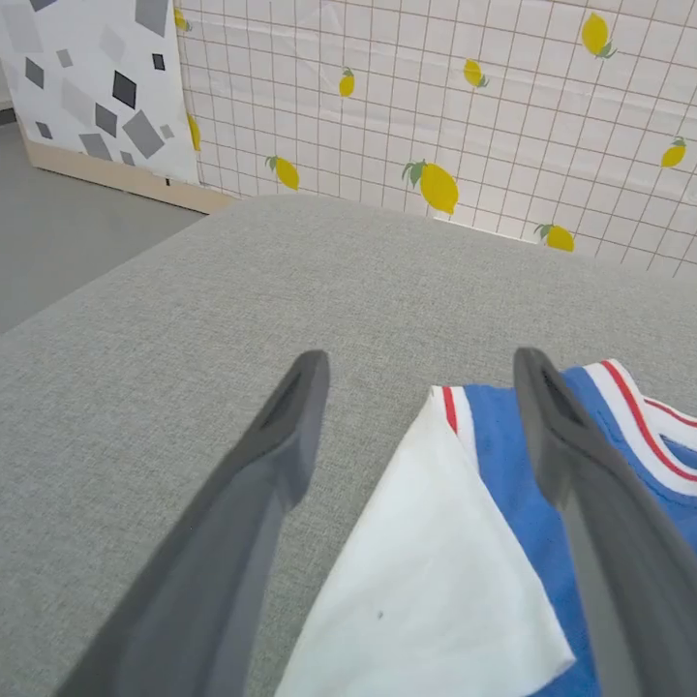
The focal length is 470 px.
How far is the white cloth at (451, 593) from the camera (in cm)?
15.3
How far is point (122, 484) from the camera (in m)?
0.20
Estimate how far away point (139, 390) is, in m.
0.24
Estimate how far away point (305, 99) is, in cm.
90.9
